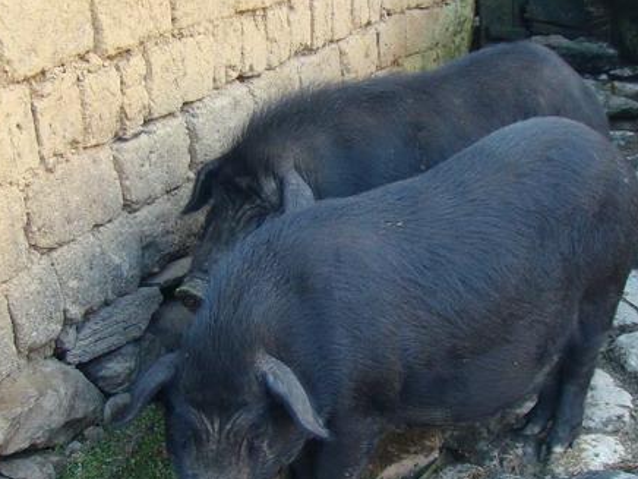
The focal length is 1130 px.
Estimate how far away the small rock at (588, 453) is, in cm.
433.4
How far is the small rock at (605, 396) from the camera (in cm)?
466.0
